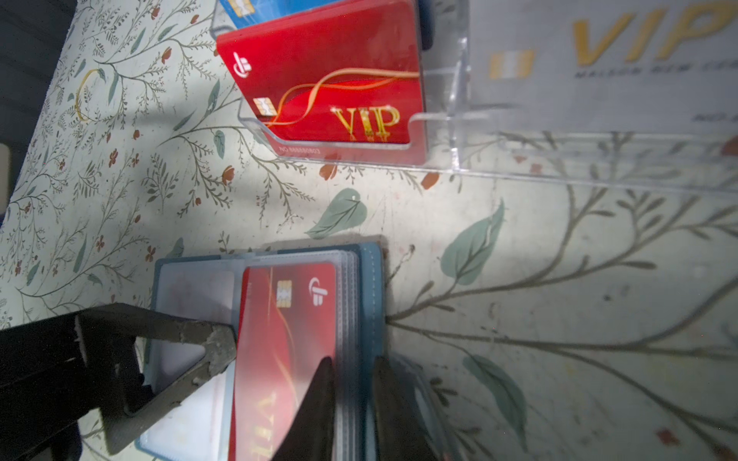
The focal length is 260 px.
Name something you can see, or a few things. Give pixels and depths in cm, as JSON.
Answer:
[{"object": "card holder", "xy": [369, 287], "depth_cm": 10.4}, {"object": "red card", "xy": [287, 339], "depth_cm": 10.8}]

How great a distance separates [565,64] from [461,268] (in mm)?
65

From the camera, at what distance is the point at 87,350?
12.6cm

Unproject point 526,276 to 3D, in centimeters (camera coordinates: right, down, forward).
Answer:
(5.9, 1.6, 8.9)

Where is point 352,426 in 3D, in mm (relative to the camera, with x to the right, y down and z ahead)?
(-1, 66, 91)

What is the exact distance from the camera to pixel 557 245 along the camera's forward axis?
8.6 centimetres

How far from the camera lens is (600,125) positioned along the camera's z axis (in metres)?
0.083

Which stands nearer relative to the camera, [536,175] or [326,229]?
[536,175]

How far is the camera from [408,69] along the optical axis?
0.082 m

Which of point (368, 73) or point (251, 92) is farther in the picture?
point (251, 92)

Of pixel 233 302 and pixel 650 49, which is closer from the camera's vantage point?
pixel 650 49

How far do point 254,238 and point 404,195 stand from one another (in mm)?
88

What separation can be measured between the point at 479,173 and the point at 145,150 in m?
0.263

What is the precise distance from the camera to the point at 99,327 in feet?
0.413

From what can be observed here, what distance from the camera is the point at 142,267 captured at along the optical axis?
7.62 inches

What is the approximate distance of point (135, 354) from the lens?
0.136 m

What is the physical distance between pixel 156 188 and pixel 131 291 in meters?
0.075

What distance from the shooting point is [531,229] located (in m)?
0.090
